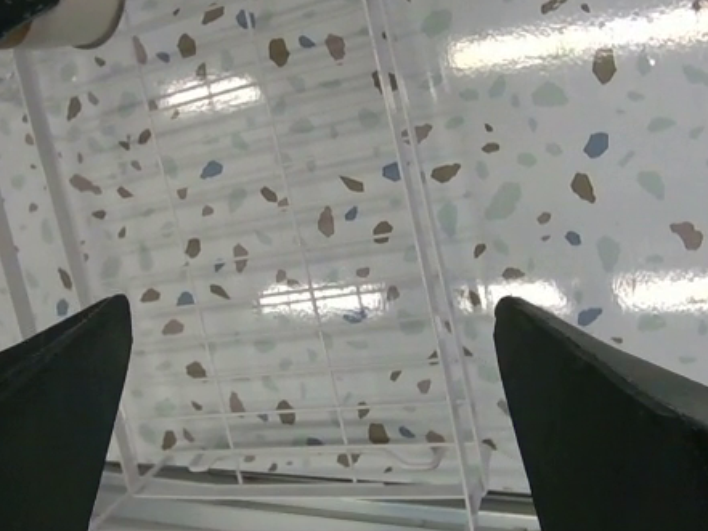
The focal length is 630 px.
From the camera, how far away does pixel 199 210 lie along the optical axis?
459mm

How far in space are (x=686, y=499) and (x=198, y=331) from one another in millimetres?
436

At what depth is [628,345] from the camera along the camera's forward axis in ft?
1.29

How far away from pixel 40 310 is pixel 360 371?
28.3 centimetres

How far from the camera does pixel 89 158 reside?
47.9 centimetres

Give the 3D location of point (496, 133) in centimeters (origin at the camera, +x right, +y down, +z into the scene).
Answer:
(8.7, -8.1, 39.0)

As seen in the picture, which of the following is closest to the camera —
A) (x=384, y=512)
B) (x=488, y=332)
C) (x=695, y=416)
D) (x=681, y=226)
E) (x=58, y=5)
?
(x=695, y=416)

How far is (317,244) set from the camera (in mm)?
438

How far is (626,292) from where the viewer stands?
387 millimetres

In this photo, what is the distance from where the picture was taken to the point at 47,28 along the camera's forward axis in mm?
280

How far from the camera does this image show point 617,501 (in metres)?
0.09

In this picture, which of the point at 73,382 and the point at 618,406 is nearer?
the point at 618,406

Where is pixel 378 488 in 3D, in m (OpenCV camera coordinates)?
(0.017, 0.160, 0.461)

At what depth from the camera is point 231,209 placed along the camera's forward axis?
0.45 m

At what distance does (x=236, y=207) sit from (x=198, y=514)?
25.4 centimetres

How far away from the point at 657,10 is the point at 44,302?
49.4 centimetres

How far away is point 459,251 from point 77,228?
30.3 centimetres

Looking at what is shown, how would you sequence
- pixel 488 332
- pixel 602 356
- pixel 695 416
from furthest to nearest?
pixel 488 332 → pixel 602 356 → pixel 695 416

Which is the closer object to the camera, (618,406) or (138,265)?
(618,406)

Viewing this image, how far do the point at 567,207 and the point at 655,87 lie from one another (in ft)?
0.27

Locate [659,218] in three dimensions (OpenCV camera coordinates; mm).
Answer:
(176, -27, 374)

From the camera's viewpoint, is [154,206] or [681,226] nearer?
[681,226]

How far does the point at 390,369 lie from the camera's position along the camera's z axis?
1.446ft
